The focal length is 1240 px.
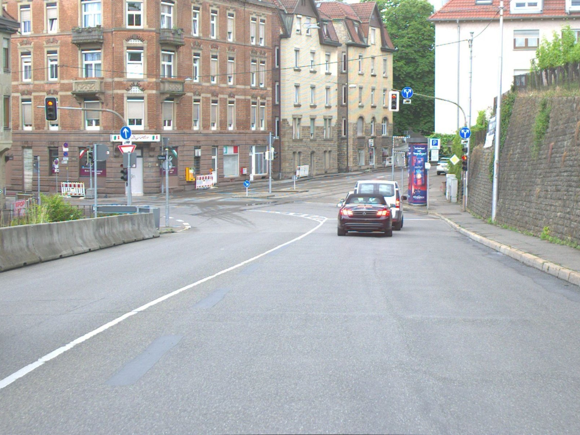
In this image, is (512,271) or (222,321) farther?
(512,271)

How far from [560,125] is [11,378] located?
30.0 metres

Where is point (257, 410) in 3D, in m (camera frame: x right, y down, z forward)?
(-0.22, 1.32, 8.61)

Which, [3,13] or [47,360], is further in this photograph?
[3,13]

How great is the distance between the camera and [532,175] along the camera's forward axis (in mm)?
42874

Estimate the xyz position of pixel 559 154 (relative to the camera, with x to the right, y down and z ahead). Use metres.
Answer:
(7.95, -1.85, 36.57)

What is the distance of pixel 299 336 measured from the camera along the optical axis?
12547 mm

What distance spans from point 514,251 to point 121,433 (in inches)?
932

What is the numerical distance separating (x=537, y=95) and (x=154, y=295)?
32489 mm

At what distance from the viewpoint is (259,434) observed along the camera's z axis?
7.78m

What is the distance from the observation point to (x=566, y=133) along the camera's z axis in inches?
1412

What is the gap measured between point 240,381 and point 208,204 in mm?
59415

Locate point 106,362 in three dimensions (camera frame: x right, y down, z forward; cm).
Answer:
(-159, 125, 1080)

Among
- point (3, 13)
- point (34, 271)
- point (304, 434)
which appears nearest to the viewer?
point (304, 434)

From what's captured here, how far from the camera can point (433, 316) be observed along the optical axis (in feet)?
49.2

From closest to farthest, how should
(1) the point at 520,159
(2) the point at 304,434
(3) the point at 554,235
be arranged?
1. (2) the point at 304,434
2. (3) the point at 554,235
3. (1) the point at 520,159

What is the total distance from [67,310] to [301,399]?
6993 mm

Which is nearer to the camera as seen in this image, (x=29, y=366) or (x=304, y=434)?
(x=304, y=434)

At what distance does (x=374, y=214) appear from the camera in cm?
3968

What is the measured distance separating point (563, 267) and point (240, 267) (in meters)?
5.95

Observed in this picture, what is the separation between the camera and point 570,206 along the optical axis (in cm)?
3247

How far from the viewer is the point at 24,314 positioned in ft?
49.2

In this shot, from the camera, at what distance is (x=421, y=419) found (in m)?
8.43
